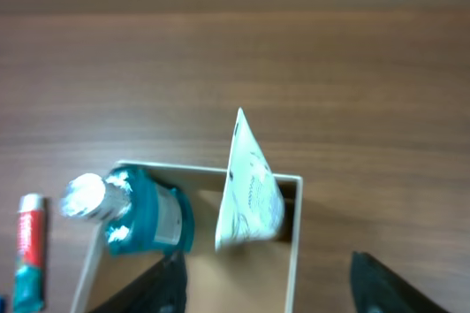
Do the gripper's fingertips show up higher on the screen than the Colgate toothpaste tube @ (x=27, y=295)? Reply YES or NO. YES.
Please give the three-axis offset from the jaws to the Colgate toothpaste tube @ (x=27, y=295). 296 millimeters to the left / 218 millimeters down / 166 millimeters forward.
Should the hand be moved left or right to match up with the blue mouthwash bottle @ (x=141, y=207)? Left.
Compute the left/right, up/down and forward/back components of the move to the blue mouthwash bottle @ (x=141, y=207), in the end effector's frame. 114 millimeters to the left / 67 millimeters down / 130 millimeters forward.
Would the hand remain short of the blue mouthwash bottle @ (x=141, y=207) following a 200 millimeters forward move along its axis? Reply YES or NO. NO.
